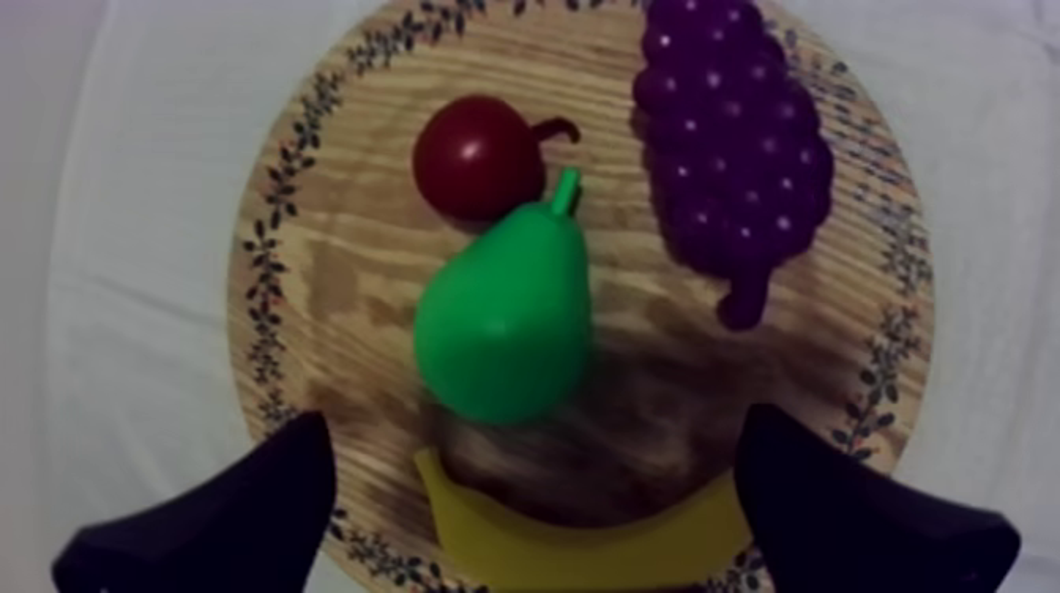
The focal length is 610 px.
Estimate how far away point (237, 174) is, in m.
0.31
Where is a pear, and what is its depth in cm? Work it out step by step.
Location: (505, 316)
Edges: (497, 222), (507, 423)
Span in pixels = sqrt((507 - 497)^2 + (423 - 222)^2) = 201 px
Real span: about 7.4 cm
Distance from the camera = focal length * real span / span in pixels = 610 * 7.4 / 201 = 22.5 cm
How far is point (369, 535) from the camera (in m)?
0.27
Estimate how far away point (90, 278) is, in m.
0.34
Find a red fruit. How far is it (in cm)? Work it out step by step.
Location: (472, 155)
Edges: (430, 120), (542, 192)
Span in pixels = sqrt((542 - 430)^2 + (192 - 120)^2) = 133 px
Real span: about 5.2 cm
Distance from the camera = focal length * real span / span in pixels = 610 * 5.2 / 133 = 23.8 cm
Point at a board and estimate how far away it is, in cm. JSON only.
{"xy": [339, 268], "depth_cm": 28.4}
